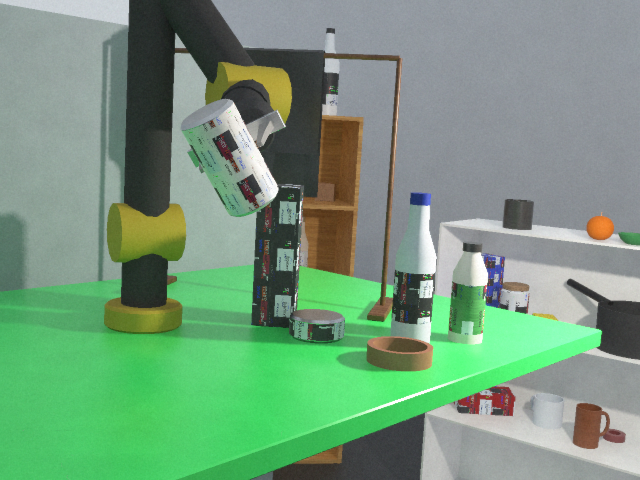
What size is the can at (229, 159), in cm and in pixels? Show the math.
Physical span ≈ 13.1 cm
Edges: (202, 107), (257, 210)
Span in pixels = sqrt((257 - 202)^2 + (210 - 107)^2) = 117 px
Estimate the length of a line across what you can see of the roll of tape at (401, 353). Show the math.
Physical span ≈ 8.8 cm
Edges: (367, 351), (432, 356)
Span in pixels = sqrt((432 - 367)^2 + (356 - 351)^2) = 65 px
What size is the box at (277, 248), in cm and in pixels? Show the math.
Physical span ≈ 22.6 cm
Edges: (273, 326), (281, 184)
Span in pixels = sqrt((281 - 273)^2 + (326 - 184)^2) = 142 px
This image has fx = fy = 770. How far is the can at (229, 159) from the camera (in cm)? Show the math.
Depth = focal length * physical span / span in pixels = 770 * 13.1 / 117 = 86.2 cm
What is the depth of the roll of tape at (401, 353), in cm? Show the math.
Depth = focal length * physical span / span in pixels = 770 * 8.8 / 65 = 104.2 cm
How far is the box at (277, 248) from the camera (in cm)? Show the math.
Depth = focal length * physical span / span in pixels = 770 * 22.6 / 142 = 122.5 cm
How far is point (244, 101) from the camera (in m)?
0.954
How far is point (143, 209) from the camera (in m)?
1.132
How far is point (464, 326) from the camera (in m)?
1.185
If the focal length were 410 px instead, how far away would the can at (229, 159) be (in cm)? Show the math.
Depth = focal length * physical span / span in pixels = 410 * 13.1 / 117 = 45.9 cm
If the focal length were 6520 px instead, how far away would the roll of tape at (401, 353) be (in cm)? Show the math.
Depth = focal length * physical span / span in pixels = 6520 * 8.8 / 65 = 882.7 cm
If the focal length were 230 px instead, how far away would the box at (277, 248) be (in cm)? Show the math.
Depth = focal length * physical span / span in pixels = 230 * 22.6 / 142 = 36.6 cm
